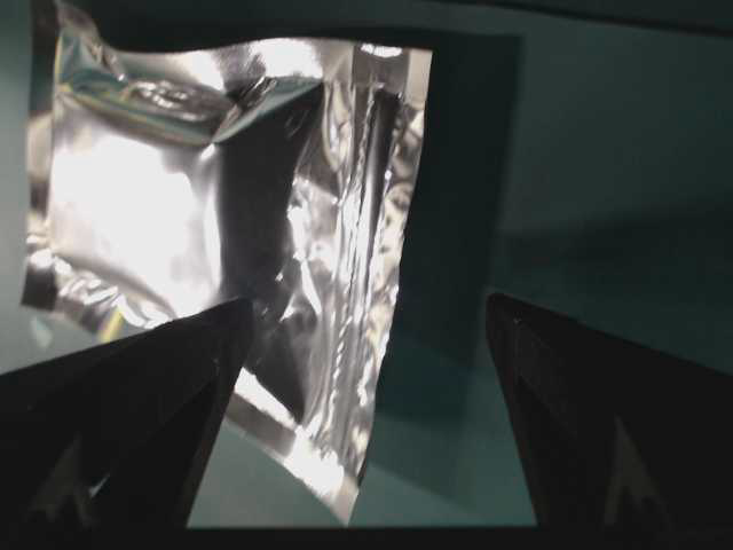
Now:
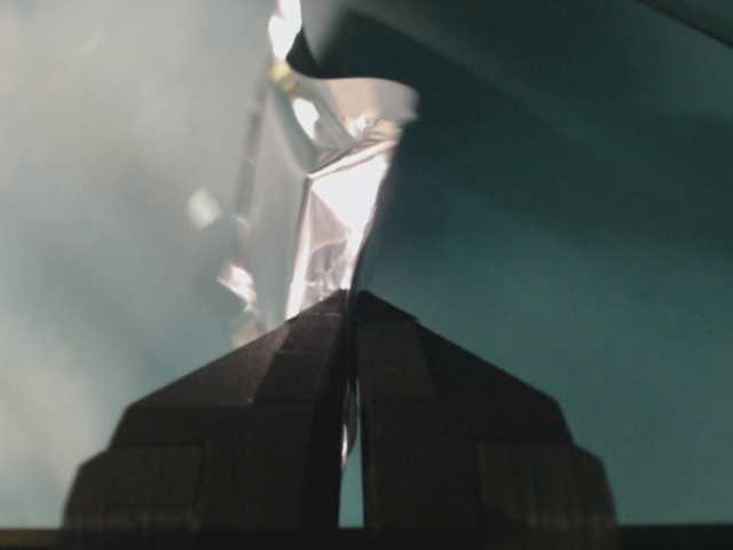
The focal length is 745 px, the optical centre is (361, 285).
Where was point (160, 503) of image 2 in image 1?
on the gripper
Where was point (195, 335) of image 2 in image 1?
hidden
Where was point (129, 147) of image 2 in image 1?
out of view
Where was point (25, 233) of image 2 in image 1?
out of view
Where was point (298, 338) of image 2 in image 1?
on the gripper
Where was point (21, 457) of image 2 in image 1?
out of view
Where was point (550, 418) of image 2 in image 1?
on the gripper
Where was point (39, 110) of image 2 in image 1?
out of view
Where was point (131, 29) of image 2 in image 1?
out of view
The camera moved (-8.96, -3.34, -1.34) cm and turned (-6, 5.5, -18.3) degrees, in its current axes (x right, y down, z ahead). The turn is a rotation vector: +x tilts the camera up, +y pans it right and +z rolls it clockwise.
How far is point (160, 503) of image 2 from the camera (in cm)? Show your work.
Same point in image 1: it moves with the camera, so can't triangulate
Depth by eye ≈ 7.8 cm
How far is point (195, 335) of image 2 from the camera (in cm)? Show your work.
Same point in image 1: hidden, so can't triangulate
Depth by eye ≈ 31.6 cm
